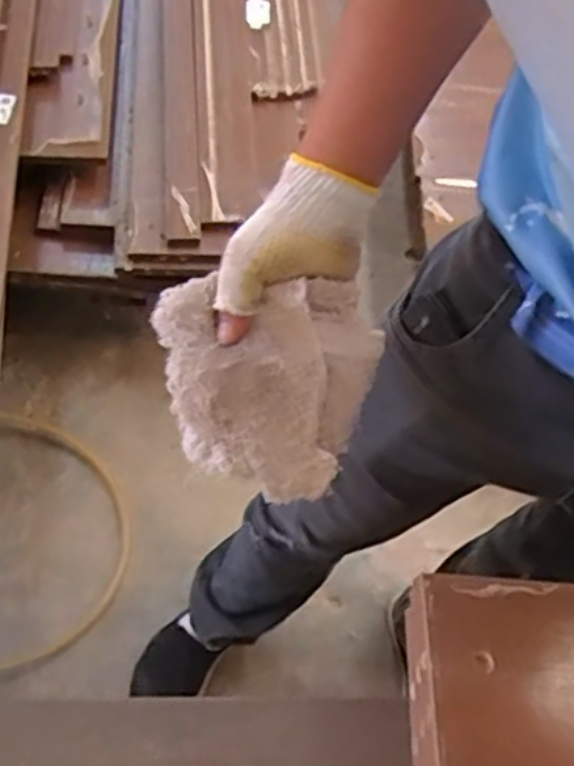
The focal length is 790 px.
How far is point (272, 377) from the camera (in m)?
0.50
